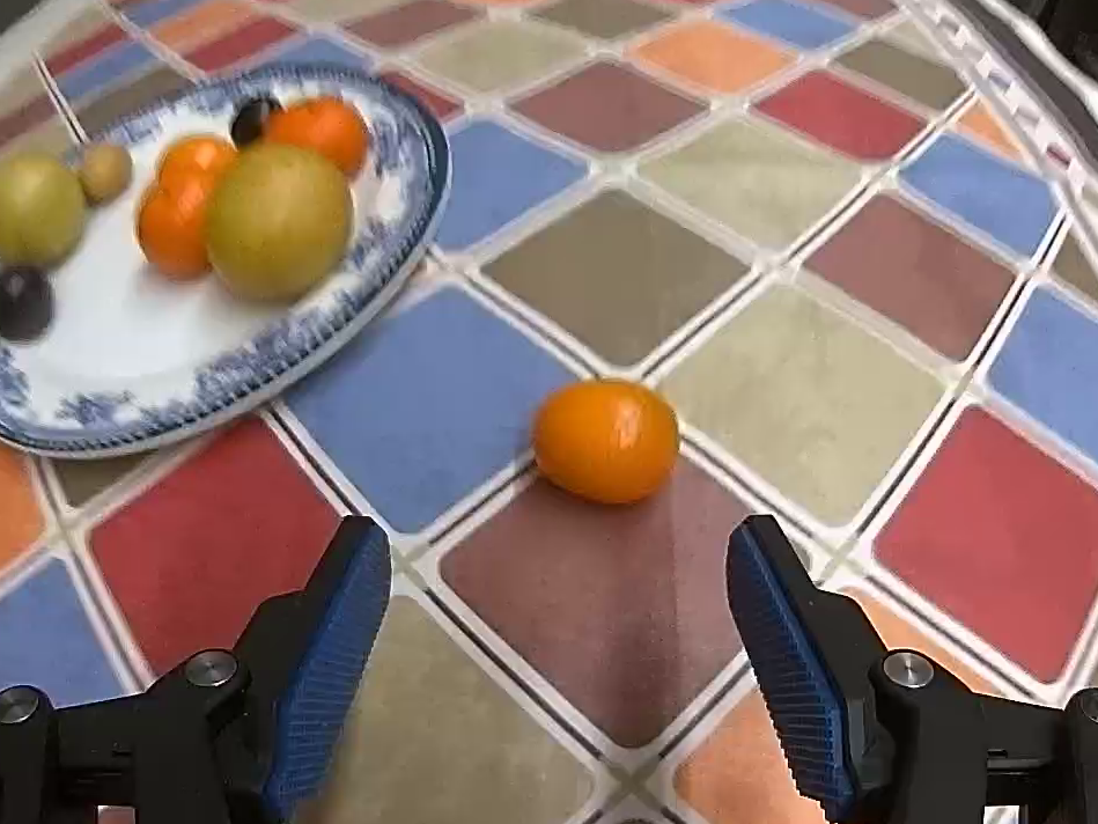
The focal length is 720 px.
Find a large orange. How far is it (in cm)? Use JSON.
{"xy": [608, 441], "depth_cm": 16.2}
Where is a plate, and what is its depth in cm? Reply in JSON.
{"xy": [145, 358], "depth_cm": 21.0}
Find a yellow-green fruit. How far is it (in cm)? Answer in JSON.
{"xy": [280, 216], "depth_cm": 19.8}
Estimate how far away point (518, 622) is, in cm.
15.7
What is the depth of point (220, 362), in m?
0.200
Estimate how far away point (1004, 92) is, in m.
0.324
